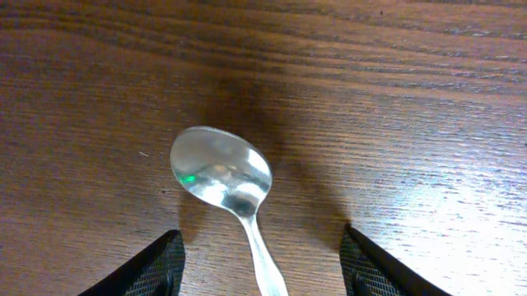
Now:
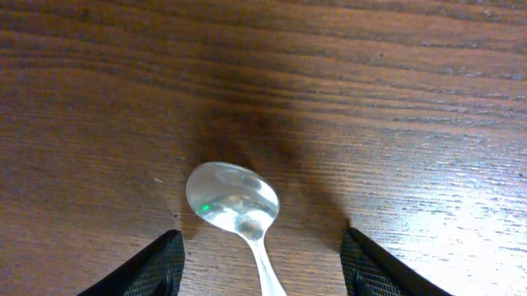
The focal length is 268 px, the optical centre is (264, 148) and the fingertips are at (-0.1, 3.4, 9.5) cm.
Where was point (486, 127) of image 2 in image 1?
[492, 93]
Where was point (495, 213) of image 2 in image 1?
[497, 186]
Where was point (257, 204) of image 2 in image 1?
[247, 175]
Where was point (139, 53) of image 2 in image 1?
[117, 12]
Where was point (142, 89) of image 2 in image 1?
[122, 53]
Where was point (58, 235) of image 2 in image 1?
[40, 214]
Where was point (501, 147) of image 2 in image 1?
[507, 115]
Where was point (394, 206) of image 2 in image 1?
[392, 180]
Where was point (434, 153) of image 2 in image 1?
[436, 122]
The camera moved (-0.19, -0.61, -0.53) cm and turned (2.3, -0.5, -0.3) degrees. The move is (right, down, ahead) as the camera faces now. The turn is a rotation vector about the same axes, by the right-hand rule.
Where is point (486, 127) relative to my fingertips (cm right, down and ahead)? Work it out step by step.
Match in image 1: (492, 93)
Lens distortion: small
With the camera's turn undone = (492, 93) rotated by (-2.3, 0.5, 0.3) degrees = (495, 105)
Shift in y = 105 − 127 = -22 px
Pixels from centre = 105 − 148 = -43 px
Depth = (focal length × move down − pixels from centre × move ahead) ÷ shift = (268 × (-0.61) − (-43) × (-0.53)) ÷ (-22) = (-163.48 − 22.79) ÷ (-22) = -186.27 ÷ (-22) = 8.5 cm
Right of the camera = (x − centre x) × depth ÷ focal length = (486 − 264) × 8.5 ÷ 268 = 7.0 cm
Down from the camera = (y − centre y) × depth ÷ focal length = (127 − 148) × 8.5 ÷ 268 = -0.7 cm
From the fingertips = (right, down, depth) − fingertips = (7.0, -0.7, 8.5) − (-0.1, 3.4, 9.5) = (7.1, -4.1, -1.0) cm
Is that point where the fingertips would close? no
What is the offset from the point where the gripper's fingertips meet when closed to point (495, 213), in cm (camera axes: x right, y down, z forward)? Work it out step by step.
Match in image 1: (497, 186)
Lens distortion: small
With the camera's turn undone = (497, 186) rotated by (-2.3, 0.5, 0.3) degrees = (502, 199)
Shift in y = 199 − 213 = -14 px
Pixels from centre = 199 − 148 = 51 px
Depth = (focal length × move down − pixels from centre × move ahead) ÷ shift = (268 × (-0.61) − 51 × (-0.53)) ÷ (-14) = (-163.48 − (-27.03)) ÷ (-14) = -136.45 ÷ (-14) = 9.7 cm
Right of the camera = (x − centre x) × depth ÷ focal length = (495 − 264) × 9.7 ÷ 268 = 8.4 cm
Down from the camera = (y − centre y) × depth ÷ focal length = (213 − 148) × 9.7 ÷ 268 = 2.4 cm
From the fingertips = (right, down, depth) − fingertips = (8.4, 2.4, 9.7) − (-0.1, 3.4, 9.5) = (8.5, -1.0, 0.2) cm
Is that point where the fingertips would close? no
